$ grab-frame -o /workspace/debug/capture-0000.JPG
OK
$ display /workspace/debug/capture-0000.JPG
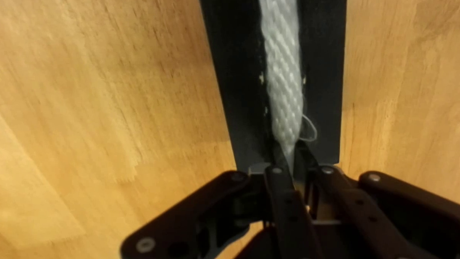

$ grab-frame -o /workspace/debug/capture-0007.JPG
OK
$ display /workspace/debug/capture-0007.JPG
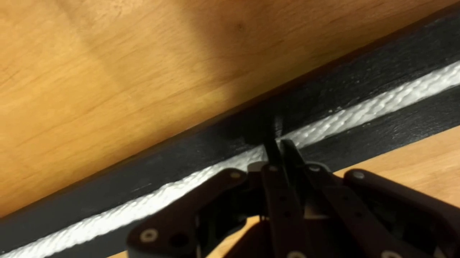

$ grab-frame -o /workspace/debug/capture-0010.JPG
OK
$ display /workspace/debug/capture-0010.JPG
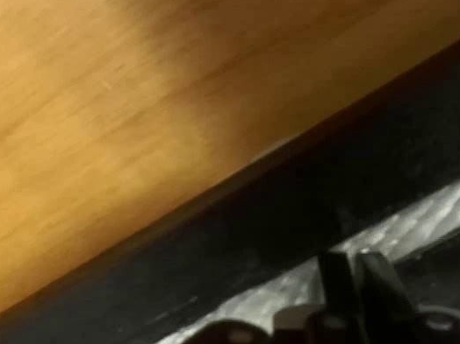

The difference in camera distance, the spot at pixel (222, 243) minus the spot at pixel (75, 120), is -0.047 metres.
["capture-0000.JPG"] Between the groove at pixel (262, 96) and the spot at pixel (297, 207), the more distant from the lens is the groove at pixel (262, 96).
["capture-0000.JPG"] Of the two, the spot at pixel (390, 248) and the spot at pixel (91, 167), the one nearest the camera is the spot at pixel (390, 248).
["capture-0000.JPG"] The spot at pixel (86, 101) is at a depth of 0.210 metres.
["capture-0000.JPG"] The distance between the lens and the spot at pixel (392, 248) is 0.072 metres.
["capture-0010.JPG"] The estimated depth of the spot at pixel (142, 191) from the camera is 0.223 metres.
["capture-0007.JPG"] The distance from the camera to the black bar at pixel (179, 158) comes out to 0.178 metres.
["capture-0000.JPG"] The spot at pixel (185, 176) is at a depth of 0.256 metres.
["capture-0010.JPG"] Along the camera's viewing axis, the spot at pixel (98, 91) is 0.211 metres out.
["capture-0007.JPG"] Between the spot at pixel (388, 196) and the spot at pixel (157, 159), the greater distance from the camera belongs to the spot at pixel (157, 159).
